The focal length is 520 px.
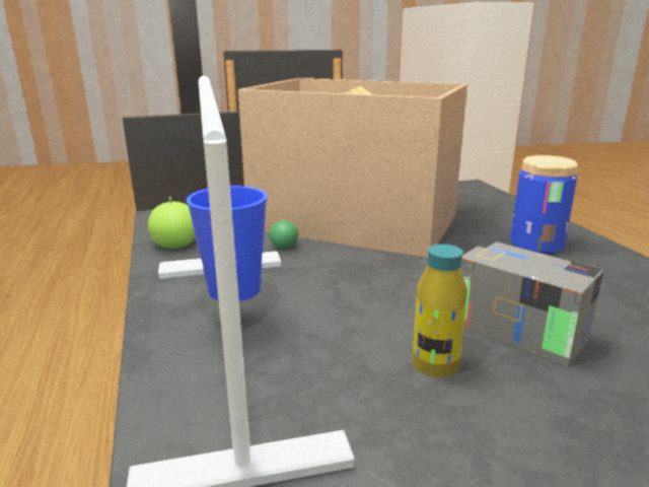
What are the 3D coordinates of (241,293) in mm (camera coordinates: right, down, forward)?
(-86, 52, 541)

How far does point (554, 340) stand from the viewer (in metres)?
0.503

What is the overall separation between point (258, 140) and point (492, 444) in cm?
54.3

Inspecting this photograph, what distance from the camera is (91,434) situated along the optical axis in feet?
4.215

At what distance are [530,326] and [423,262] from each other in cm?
23.1

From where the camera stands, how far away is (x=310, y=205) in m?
0.791

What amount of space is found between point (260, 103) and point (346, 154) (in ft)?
0.493

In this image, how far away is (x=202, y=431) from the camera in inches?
16.74

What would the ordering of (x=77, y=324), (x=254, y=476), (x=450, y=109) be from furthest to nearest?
(x=77, y=324), (x=450, y=109), (x=254, y=476)

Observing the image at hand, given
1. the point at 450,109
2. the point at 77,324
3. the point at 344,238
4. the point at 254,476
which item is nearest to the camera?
the point at 254,476

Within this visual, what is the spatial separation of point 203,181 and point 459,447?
86.2 centimetres

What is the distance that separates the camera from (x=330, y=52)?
6.096 ft

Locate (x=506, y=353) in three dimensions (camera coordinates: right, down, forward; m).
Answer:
(0.183, 0.110, 0.524)

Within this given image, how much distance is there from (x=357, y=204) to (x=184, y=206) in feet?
0.834

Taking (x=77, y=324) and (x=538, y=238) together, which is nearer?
(x=538, y=238)

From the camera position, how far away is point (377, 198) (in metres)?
0.743

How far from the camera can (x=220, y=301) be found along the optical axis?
32.6cm

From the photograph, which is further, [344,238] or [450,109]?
[344,238]

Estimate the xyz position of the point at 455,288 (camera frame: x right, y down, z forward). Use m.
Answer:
(0.115, 0.040, 0.458)

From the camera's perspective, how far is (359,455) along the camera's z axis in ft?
1.315

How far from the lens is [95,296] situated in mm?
1950

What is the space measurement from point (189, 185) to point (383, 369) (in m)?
0.755

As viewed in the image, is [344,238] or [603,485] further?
[344,238]
